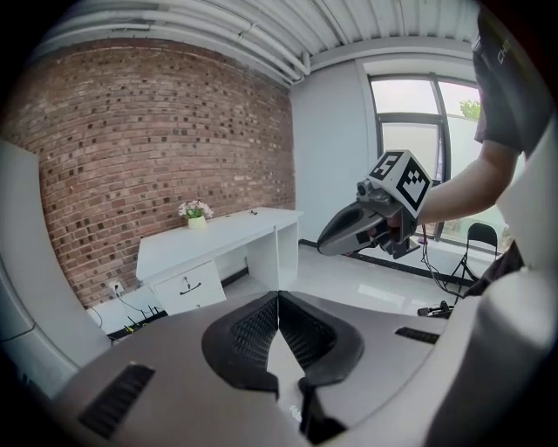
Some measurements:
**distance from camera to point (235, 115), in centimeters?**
111.4

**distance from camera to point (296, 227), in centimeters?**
127.1

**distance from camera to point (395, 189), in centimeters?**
13.9

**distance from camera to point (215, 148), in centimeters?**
106.3

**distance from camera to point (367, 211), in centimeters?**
19.0

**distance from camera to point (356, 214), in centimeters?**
21.4

